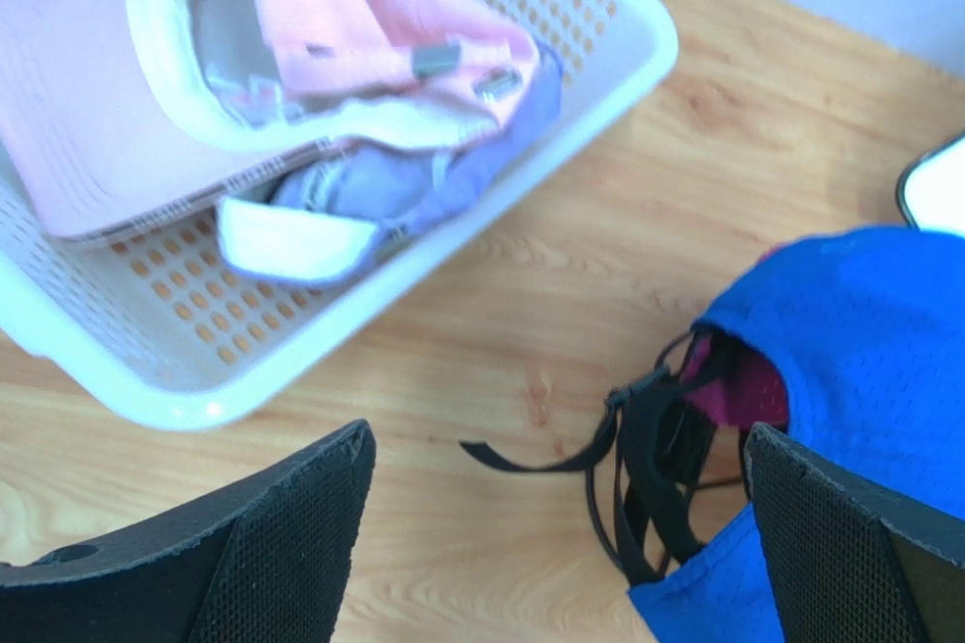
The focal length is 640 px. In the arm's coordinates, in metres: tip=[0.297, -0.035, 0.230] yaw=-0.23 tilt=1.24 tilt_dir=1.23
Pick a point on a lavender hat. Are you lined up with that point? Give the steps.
Lavender hat: pixel (397, 184)
Spot straight below the gripper: (428, 524)
Error right in the picture ≈ -0.040 m
Error up in the picture ≈ 0.145 m
Picture right, in the arm's axes = (cos(yaw), sin(yaw)) = (cos(-0.23), sin(-0.23)) = (0.974, -0.228)
Picture up, in the arm's axes = (-sin(yaw), cos(yaw)) = (0.228, 0.974)
Move = error right * picture right + error up * picture up = -0.040 * (0.974, -0.228) + 0.145 * (0.228, 0.974) = (-0.006, 0.150) m
Target = tip + move = (0.297, -0.035) + (-0.006, 0.150) = (0.291, 0.115) m
Length of the move = sqrt((-0.006)^2 + 0.150^2) = 0.150 m
Lined up (within 0.02 m)? 0.150 >= 0.02, so no
